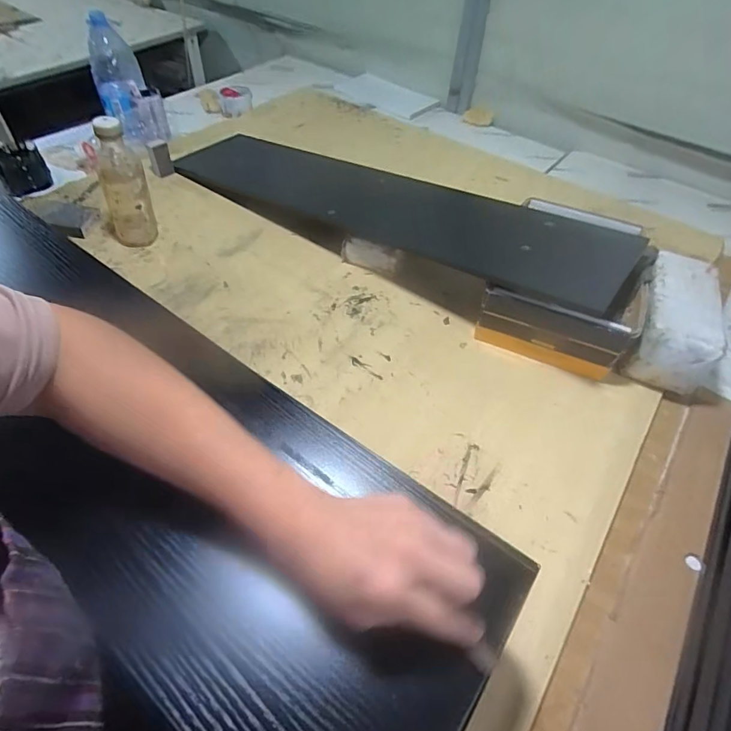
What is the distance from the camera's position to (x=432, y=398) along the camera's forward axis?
0.68 m

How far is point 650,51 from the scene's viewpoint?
109.5cm

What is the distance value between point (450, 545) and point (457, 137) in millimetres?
1364

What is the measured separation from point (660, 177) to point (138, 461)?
53.75 inches

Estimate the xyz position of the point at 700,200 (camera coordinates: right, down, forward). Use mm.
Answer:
(818, -404, 1130)

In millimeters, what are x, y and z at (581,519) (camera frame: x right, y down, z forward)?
(266, 189, 568)

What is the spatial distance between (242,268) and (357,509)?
66.2cm

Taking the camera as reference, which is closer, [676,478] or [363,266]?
[676,478]

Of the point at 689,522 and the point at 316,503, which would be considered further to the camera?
the point at 689,522

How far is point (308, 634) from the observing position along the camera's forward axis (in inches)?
12.15

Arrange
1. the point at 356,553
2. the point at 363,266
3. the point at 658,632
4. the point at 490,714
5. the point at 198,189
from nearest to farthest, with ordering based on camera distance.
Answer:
the point at 356,553 → the point at 490,714 → the point at 658,632 → the point at 363,266 → the point at 198,189

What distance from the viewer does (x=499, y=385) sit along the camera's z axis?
70.0 centimetres

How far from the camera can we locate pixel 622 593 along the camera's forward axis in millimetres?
525

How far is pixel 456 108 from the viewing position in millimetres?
1407

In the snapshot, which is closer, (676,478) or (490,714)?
(490,714)

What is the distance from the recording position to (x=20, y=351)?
28.0 cm

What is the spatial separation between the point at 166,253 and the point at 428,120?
0.97 meters

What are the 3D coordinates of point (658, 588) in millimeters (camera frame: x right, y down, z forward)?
(338, 257, 533)

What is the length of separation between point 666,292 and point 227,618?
28.62 inches

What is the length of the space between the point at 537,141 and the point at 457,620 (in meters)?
1.35

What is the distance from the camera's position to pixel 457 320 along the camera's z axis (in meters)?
0.80

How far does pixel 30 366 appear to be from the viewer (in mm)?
286

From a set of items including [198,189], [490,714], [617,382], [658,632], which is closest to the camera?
[490,714]
